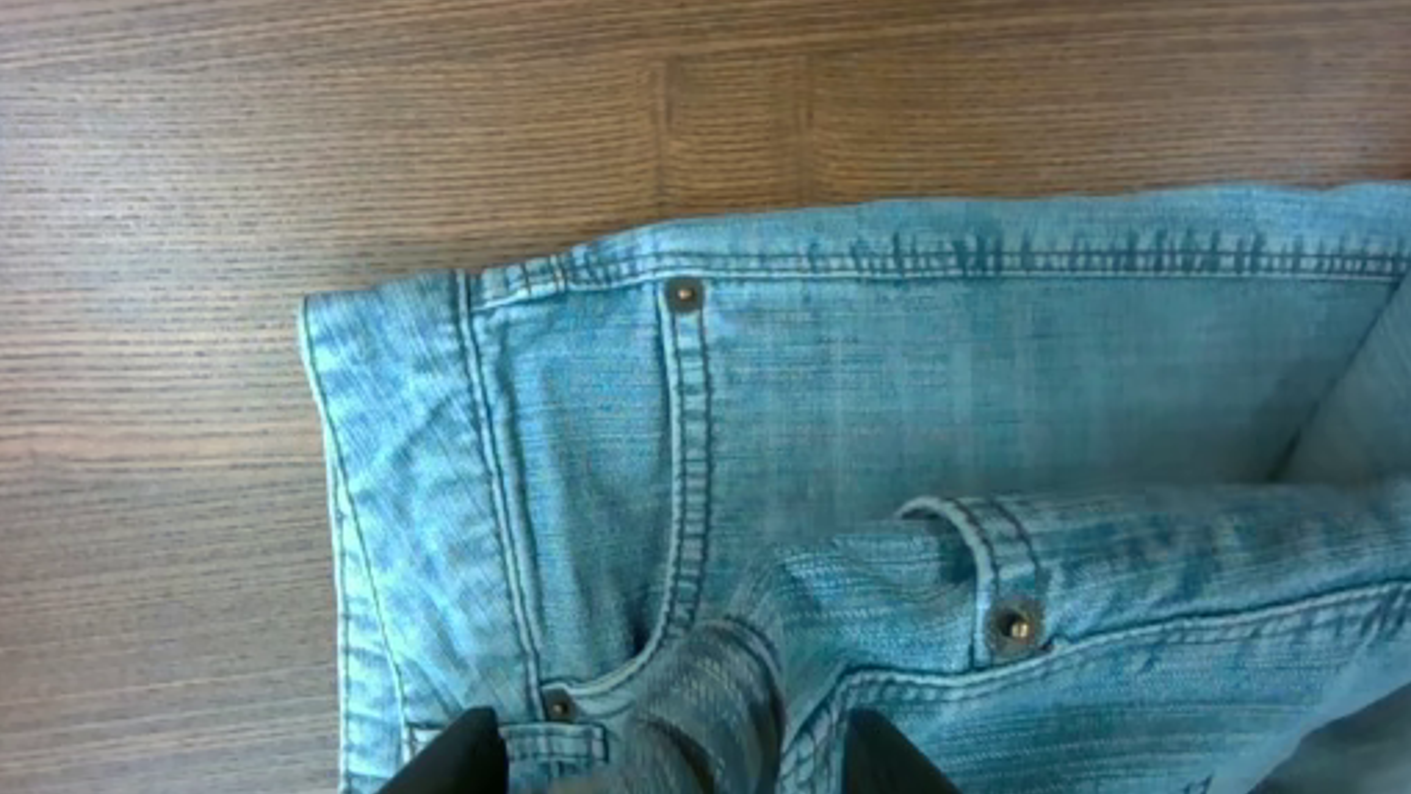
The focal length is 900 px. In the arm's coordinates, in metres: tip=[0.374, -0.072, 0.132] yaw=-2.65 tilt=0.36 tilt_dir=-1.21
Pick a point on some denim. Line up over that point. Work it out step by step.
Denim: at (751, 452)
Spot straight below the gripper: (653, 521)
Error right in the picture ≈ 0.025 m
Error up in the picture ≈ 0.016 m
Picture right, in the arm's axes = (cos(yaw), sin(yaw)) = (cos(-2.65), sin(-2.65)) = (-0.882, -0.472)
Picture up, in the arm's axes = (-sin(yaw), cos(yaw)) = (0.472, -0.882)
Move = error right × picture right + error up × picture up = 0.025 × (-0.882, -0.472) + 0.016 × (0.472, -0.882) = (-0.014, -0.026) m
Target = tip + move = (0.374, -0.072) + (-0.014, -0.026) = (0.360, -0.098) m
Length of the move = √((-0.014)² + (-0.026)²) = 0.030 m
Lined up before the move (within 0.02 m)? 0.030 ≥ 0.02, so no
